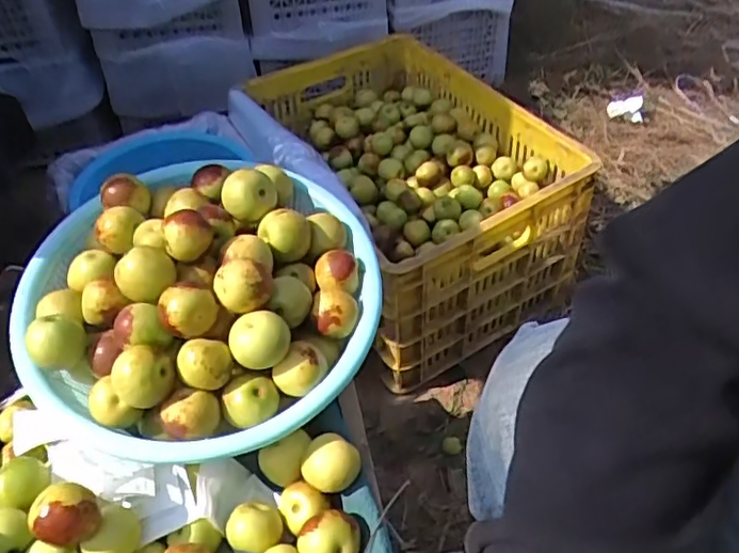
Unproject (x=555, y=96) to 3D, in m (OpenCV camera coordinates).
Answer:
(0.432, -0.419, 1.490)

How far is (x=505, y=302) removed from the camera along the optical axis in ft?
3.194

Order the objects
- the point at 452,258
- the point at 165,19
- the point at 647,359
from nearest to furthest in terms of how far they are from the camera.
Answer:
the point at 647,359, the point at 452,258, the point at 165,19

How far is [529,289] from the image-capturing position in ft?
3.256

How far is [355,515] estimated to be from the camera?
17.64 inches

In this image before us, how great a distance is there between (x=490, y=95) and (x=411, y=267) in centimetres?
45.5

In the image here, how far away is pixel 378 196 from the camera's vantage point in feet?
3.399

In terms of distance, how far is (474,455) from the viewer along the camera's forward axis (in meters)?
0.494

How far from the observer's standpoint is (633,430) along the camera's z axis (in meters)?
0.291

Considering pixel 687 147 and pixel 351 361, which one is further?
pixel 687 147

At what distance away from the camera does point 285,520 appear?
447 mm

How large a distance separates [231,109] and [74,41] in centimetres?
37.0

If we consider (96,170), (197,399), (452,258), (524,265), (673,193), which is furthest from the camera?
(96,170)

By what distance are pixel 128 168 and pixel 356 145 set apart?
38.3cm

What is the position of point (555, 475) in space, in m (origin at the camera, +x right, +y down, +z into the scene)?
(0.088, 0.095, 0.304)

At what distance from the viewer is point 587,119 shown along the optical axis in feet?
4.665

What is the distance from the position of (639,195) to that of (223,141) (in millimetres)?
801

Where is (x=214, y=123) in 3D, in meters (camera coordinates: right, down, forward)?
(-0.264, -0.261, 1.092)

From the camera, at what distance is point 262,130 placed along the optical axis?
1005mm

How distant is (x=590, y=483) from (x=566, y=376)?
5.6cm

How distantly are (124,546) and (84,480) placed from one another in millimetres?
54

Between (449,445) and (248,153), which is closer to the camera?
(449,445)
